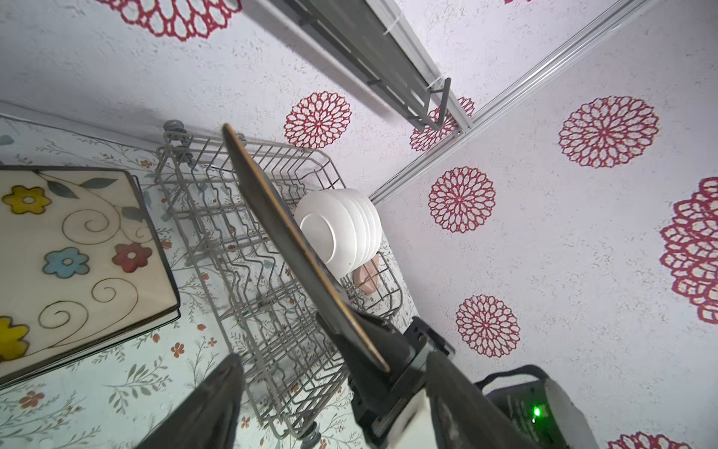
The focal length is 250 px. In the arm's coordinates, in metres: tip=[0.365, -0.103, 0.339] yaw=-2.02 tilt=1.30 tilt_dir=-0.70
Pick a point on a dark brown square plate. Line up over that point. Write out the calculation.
Dark brown square plate: at (272, 233)
Going straight down, the gripper lands at: (135, 436)
Offset right in the picture ≈ -0.013 m (measured in the arm's xy plane; from this camera angle, the point appears right of the landing spot)
Offset up in the picture ≈ 0.086 m
Picture right, in the arm's axes = (cos(yaw), sin(yaw)) = (cos(-2.02), sin(-2.02)) = (-0.434, -0.901)
Picture up, in the arm's axes = (-sin(yaw), cos(yaw)) = (0.901, -0.434)
Move = offset right × picture right + offset up × picture up = -0.013 × (-0.434, -0.901) + 0.086 × (0.901, -0.434) = (0.083, -0.026) m
New position = tip + move = (0.365, -0.103) + (0.083, -0.026) = (0.448, -0.129) m
Distance to move = √(0.083² + (-0.026)²) = 0.087 m
Lined up already (within 0.02 m)? 0.087 ≥ 0.02, so no
